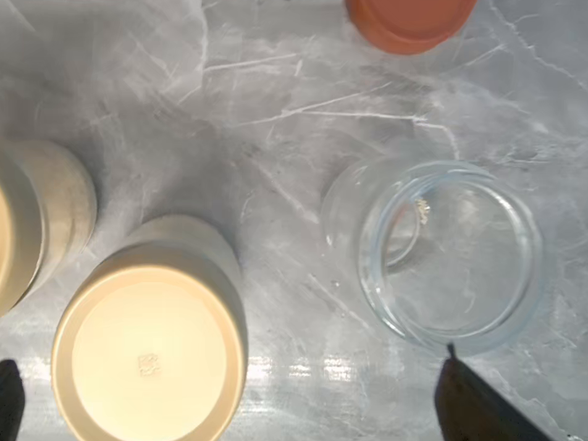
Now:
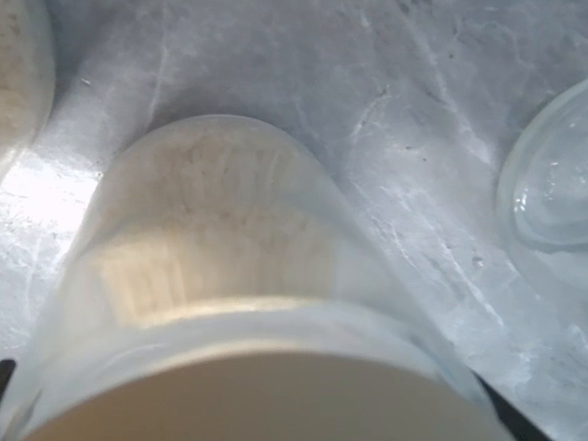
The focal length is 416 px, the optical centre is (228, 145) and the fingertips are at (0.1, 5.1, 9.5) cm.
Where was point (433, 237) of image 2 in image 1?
[302, 271]
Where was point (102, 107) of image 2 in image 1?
[118, 222]
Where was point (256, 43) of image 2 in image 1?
[184, 182]
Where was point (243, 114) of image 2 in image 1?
[182, 214]
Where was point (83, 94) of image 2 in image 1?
[109, 217]
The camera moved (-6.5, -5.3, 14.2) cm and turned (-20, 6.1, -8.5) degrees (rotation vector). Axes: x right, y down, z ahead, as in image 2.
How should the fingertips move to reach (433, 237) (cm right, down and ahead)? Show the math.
In image 1: (302, 271)
Lens distortion: small
With the camera's turn undone = (302, 271) rotated by (20, -6.1, 8.5) degrees = (247, 128)
Shift in x = 247 - 433 = -186 px
Pixels from centre = 247 - 228 = 19 px
Depth = (focal length × move right - pixels from centre × move ahead) / shift = (416 × (-6.5) - 19 × 14.2) / (-186) = (-2704 - 269.8) / (-186) = -2973.8 / (-186) = 16.0 cm
Right of the camera ≈ 7.9 cm
Down from the camera ≈ 3.3 cm
From the fingertips = (right, down, depth) - fingertips = (7.9, 3.3, 16.0) - (0.1, 5.1, 9.5) = (7.8, -1.8, 6.5) cm
Between the fingers? no
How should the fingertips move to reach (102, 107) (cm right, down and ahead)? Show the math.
In image 1: (118, 222)
Lens distortion: small, but non-square pixels can throw off triangulation
Estimated depth ≈ 13.4 cm
Right of the camera = (x - centre x) × depth / focal length = (102 - 228) × 13.4 / 416 = -4.1 cm
Down from the camera = (y - centre y) × depth / focal length = (107 - 145) × 13.4 / 416 = -1.2 cm
From the fingertips = (right, down, depth) - fingertips = (-4.1, -1.2, 13.4) - (0.1, 5.1, 9.5) = (-4.2, -6.3, 3.9) cm
Between the fingers? no
